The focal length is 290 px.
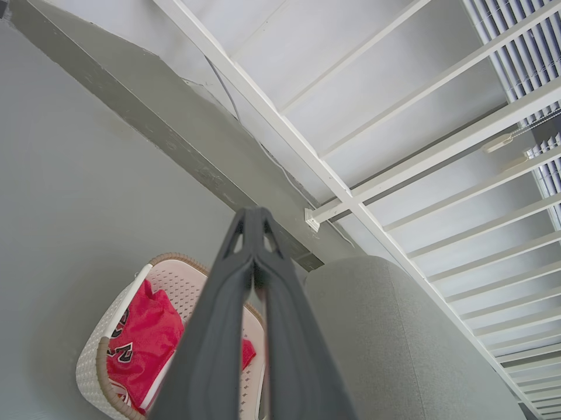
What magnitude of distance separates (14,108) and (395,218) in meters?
1.271

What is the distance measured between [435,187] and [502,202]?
215 mm

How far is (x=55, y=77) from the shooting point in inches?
21.19

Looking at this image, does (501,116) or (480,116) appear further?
(480,116)

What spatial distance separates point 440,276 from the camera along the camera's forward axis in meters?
1.240

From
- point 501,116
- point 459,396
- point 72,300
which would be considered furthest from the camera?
point 501,116

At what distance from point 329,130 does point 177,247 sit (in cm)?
71.7

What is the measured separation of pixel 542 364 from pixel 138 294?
6.590 feet

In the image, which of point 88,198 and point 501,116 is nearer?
point 88,198

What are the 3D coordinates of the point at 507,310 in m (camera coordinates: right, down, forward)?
(0.998, 0.442, 1.358)

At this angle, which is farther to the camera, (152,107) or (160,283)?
(152,107)

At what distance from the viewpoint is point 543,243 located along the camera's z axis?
1077 mm

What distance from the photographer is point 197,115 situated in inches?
31.00

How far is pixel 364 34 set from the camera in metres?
0.863

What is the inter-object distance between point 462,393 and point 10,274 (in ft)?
2.546

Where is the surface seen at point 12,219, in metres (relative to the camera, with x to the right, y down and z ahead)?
(-0.410, 0.015, 0.378)

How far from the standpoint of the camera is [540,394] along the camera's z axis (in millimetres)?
1673

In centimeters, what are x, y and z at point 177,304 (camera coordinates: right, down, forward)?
(-19.6, 18.1, 52.6)

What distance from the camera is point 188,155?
71.3 centimetres

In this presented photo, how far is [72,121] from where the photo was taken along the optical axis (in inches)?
20.81

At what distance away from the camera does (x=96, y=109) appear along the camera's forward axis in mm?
593

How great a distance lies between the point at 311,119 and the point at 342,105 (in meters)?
0.111

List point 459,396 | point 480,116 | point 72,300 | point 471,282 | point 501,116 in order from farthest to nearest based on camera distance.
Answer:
point 471,282 → point 480,116 → point 501,116 → point 459,396 → point 72,300
